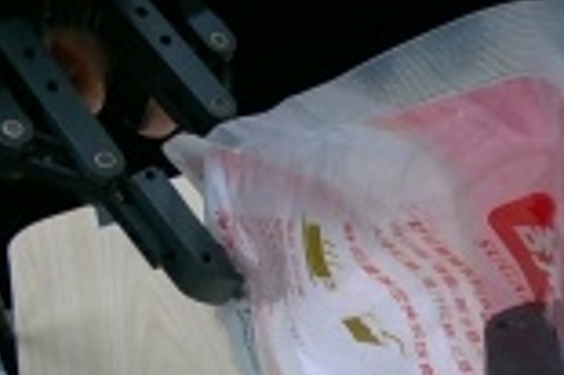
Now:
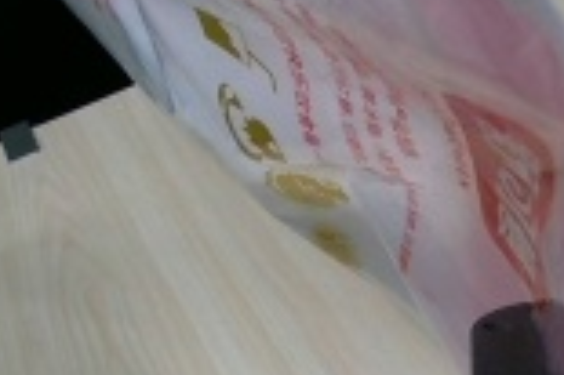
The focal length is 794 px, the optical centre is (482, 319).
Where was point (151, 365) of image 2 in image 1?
out of view
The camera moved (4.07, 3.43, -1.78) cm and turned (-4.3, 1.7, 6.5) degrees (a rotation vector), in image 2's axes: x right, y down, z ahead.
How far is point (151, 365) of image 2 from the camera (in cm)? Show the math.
Same point in image 1: out of view, so can't triangulate
Depth by eye ~ 36.1 cm
